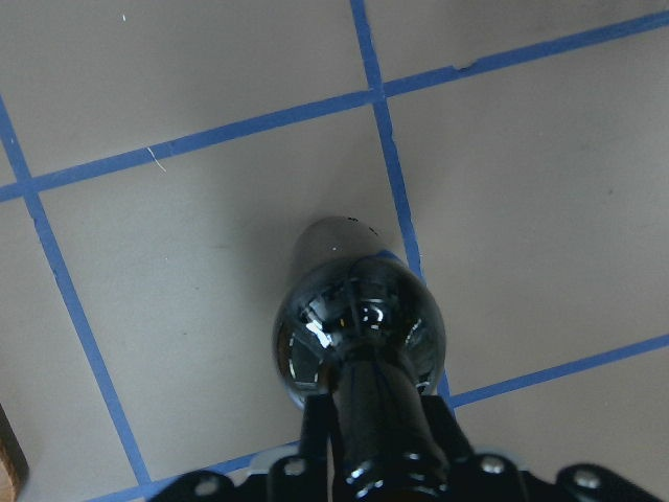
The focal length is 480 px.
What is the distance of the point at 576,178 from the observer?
13.82 inches

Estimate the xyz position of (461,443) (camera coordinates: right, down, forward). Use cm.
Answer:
(3.2, 5.0, 12.6)

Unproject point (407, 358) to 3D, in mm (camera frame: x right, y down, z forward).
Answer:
(26, 39, 181)

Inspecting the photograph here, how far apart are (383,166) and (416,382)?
18.9 cm

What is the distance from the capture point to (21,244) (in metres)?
0.328

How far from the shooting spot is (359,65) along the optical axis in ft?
1.056

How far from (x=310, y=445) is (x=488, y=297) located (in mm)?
268

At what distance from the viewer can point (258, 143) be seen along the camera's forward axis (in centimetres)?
32.7

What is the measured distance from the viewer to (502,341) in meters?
0.373

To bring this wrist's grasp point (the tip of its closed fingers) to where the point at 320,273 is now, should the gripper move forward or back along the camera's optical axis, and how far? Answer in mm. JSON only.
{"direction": "forward", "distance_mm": 49}

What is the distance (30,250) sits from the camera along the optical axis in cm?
33.0

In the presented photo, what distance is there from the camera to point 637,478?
1.348 feet

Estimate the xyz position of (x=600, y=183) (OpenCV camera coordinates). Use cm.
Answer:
(19.2, -5.1, 35.3)

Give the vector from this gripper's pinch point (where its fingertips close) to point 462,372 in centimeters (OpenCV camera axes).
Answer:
(8.5, 3.6, 21.6)

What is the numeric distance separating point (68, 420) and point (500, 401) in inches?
12.94

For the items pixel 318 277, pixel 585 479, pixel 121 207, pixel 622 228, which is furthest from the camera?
pixel 622 228

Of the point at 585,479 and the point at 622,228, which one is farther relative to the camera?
the point at 622,228

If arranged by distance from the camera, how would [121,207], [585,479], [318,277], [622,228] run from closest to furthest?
[585,479] < [318,277] < [121,207] < [622,228]

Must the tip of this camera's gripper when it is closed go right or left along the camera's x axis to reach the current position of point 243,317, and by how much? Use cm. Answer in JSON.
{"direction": "left", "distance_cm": 8.1}

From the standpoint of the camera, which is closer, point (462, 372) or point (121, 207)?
point (121, 207)

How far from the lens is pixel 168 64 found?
0.312 m

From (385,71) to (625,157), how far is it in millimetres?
186

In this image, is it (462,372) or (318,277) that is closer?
(318,277)

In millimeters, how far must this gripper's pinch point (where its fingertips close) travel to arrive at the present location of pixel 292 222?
201

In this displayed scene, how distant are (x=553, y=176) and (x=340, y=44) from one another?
0.177 m

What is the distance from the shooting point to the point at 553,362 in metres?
0.381
